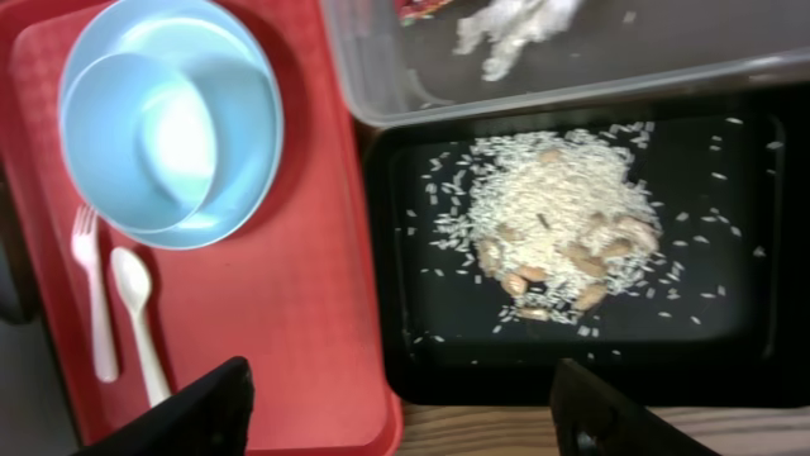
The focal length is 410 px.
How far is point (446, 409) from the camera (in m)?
0.317
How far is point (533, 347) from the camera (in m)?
0.296
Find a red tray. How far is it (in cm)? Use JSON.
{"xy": [262, 298], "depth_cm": 32.9}
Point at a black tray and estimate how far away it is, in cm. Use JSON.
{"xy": [727, 361], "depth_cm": 27.4}
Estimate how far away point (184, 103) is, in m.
0.311
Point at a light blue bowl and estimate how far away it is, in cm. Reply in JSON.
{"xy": [139, 139], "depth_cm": 32.2}
